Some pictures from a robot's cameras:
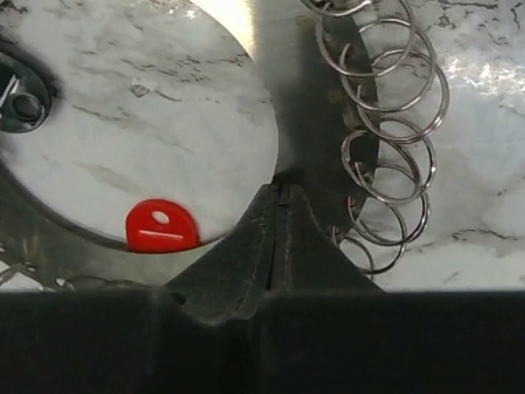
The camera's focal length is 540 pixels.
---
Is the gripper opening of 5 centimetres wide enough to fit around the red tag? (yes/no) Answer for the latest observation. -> yes
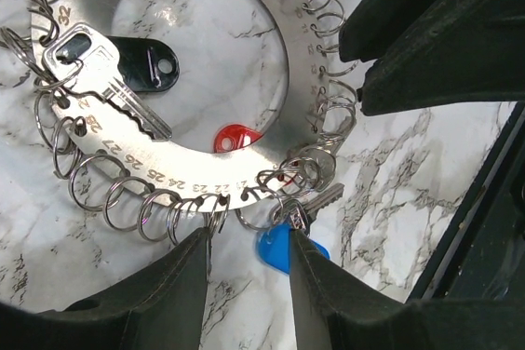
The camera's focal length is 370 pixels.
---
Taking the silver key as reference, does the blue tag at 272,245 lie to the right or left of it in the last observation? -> right
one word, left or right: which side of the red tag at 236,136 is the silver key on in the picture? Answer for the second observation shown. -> left
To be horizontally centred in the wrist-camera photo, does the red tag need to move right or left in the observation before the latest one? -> right
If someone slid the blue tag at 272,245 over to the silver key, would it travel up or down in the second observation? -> up
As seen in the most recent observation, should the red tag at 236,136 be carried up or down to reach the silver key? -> up
